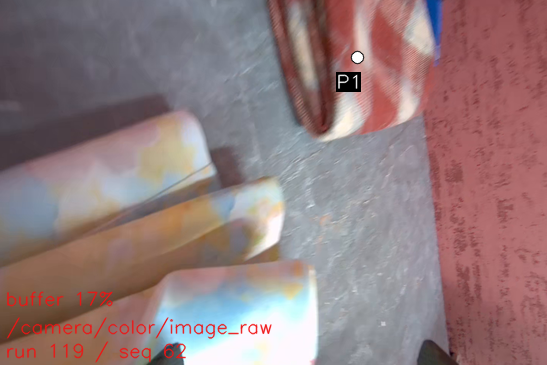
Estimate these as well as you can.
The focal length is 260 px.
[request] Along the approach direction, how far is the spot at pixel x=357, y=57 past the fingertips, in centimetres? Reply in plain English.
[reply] Looks like 15.1 cm.
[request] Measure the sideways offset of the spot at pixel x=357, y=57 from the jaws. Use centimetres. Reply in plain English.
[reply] Approximately 4.4 cm right.
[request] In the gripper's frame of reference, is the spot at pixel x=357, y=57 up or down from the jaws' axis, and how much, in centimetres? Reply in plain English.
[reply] Should be 9.6 cm up.
